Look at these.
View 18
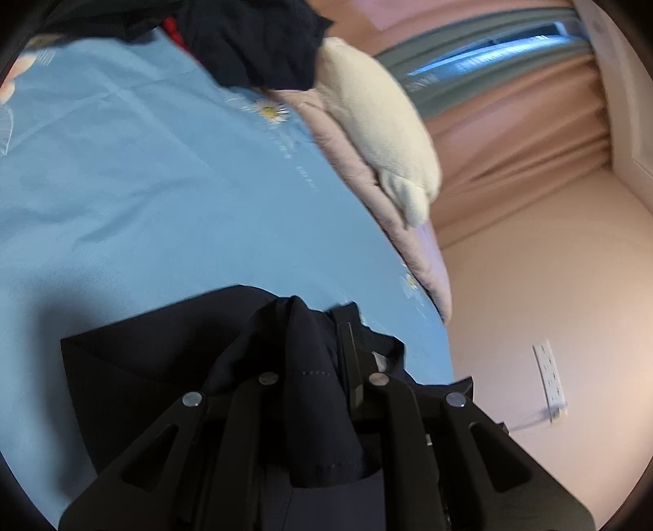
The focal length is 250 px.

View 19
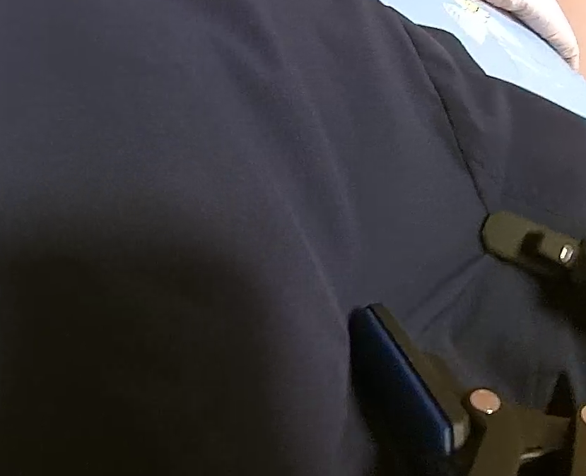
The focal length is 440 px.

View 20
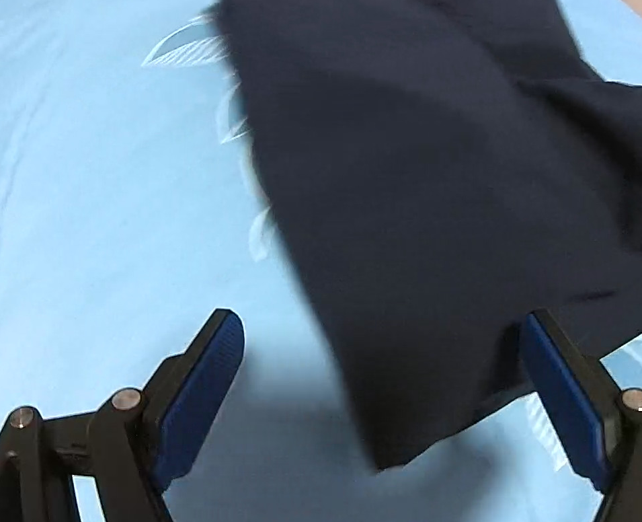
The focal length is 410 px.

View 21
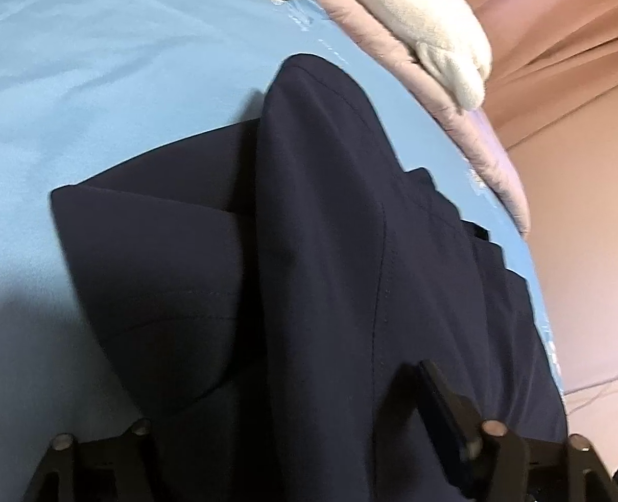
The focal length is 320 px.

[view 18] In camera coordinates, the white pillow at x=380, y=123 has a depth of 48.8 centimetres.
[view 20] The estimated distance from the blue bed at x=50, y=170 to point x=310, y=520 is 21.1 centimetres.
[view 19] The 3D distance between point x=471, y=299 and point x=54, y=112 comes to 15.0 centimetres.
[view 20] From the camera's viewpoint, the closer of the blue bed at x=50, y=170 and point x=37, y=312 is point x=37, y=312.
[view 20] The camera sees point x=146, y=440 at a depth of 7.4 centimetres.
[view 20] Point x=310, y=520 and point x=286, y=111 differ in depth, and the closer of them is point x=310, y=520.
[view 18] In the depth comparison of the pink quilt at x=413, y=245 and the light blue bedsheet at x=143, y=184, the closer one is the light blue bedsheet.
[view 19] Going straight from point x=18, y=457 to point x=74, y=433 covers 1.3 centimetres.
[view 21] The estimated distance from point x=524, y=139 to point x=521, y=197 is 88.9 centimetres.
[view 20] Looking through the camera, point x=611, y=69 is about 32.8 centimetres away.
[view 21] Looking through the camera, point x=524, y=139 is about 137.1 centimetres away.
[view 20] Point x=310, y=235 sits 18.0 centimetres from the camera.
